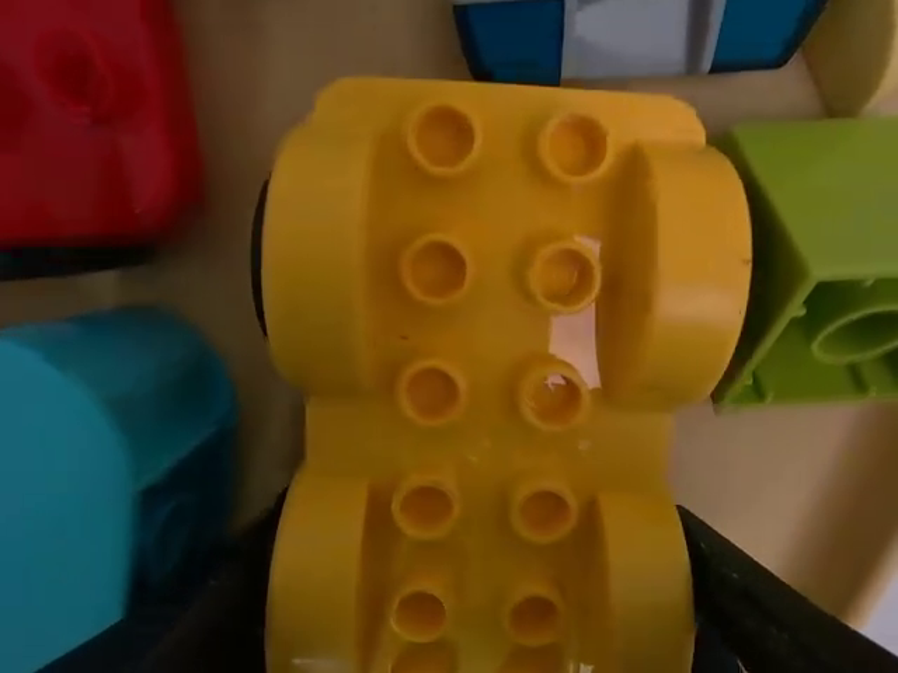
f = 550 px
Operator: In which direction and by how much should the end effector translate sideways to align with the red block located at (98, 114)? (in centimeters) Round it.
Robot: Left 5 centimeters.
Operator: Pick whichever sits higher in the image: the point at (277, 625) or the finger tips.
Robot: The finger tips.
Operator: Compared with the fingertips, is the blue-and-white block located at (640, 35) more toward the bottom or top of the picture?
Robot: Top.
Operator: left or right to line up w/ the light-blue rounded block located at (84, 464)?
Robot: Left.
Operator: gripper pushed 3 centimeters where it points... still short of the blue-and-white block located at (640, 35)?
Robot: No.
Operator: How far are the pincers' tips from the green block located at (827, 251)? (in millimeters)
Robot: 69 millimeters.
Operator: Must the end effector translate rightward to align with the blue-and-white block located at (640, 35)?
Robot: Yes.
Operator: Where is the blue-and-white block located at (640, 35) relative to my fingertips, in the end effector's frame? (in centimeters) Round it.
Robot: Right 2 centimeters, up 8 centimeters, forward 2 centimeters.
